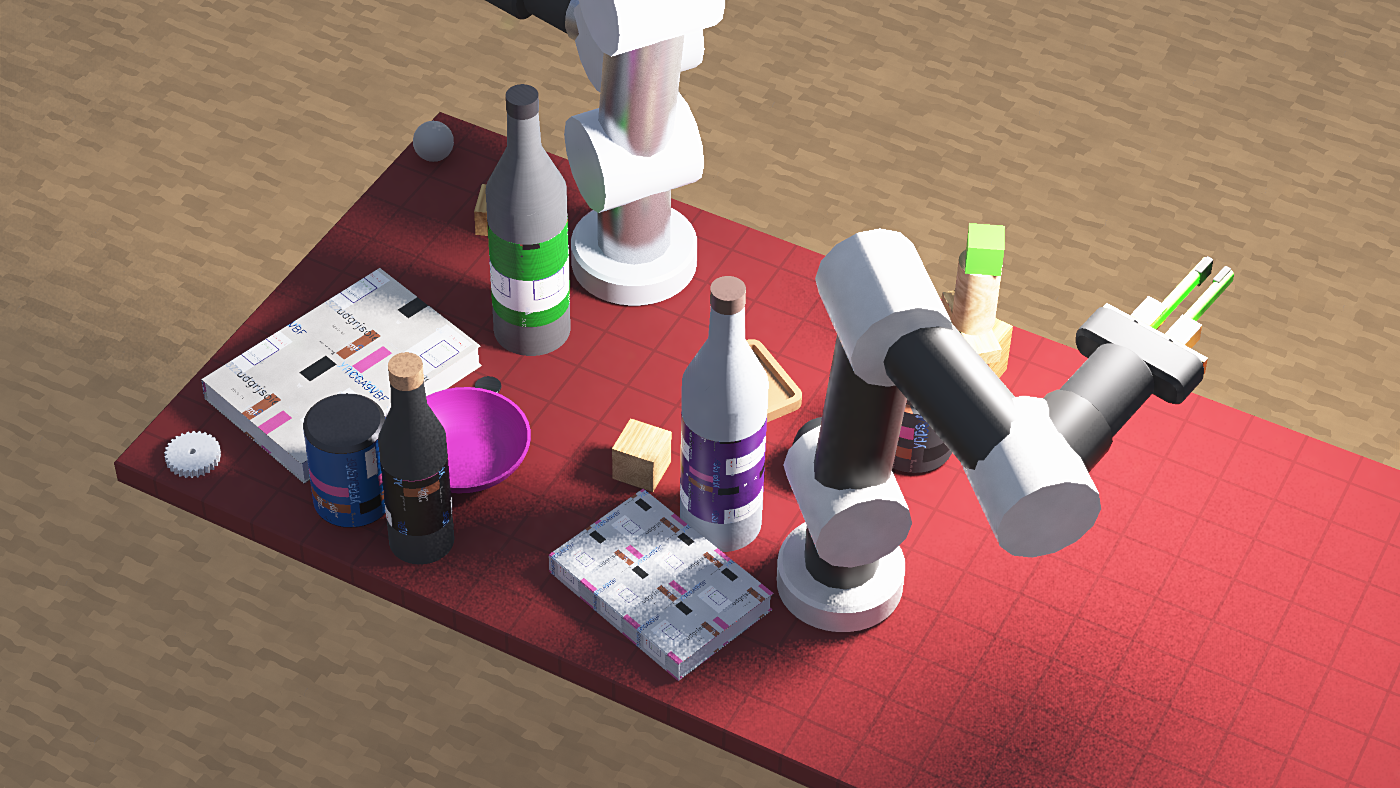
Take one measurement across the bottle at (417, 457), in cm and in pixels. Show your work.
Actual size ~ 5.9 cm
Edge pixels: (380, 461), (447, 454)
Size in pixels = sqrt((447 - 380)**2 + (461 - 454)**2) = 67 px
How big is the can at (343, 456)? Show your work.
Actual size ~ 12.5 cm
Edge pixels: (343, 393), (345, 526)
Size in pixels = sqrt((345 - 343)**2 + (526 - 393)**2) = 133 px
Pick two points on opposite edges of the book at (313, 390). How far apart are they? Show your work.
Actual size ~ 22.5 cm
Edge pixels: (248, 434), (434, 310)
Size in pixels = sqrt((434 - 248)**2 + (434 - 310)**2) = 224 px
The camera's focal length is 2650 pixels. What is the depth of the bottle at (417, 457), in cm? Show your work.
Depth = focal length * actual size / size in pixels = 2650 * 5.9 / 67 = 233.4 cm
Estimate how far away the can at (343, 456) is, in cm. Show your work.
Depth = focal length * actual size / size in pixels = 2650 * 12.5 / 133 = 249.1 cm
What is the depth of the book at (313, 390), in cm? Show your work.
Depth = focal length * actual size / size in pixels = 2650 * 22.5 / 224 = 266.2 cm
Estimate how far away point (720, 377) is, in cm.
228.5
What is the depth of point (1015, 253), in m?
3.975
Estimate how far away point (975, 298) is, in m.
2.487
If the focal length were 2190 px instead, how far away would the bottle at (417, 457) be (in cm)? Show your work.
Depth = focal length * actual size / size in pixels = 2190 * 5.9 / 67 = 192.9 cm
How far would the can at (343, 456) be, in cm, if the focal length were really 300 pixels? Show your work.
Depth = focal length * actual size / size in pixels = 300 * 12.5 / 133 = 28.2 cm
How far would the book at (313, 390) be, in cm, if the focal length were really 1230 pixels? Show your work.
Depth = focal length * actual size / size in pixels = 1230 * 22.5 / 224 = 123.5 cm
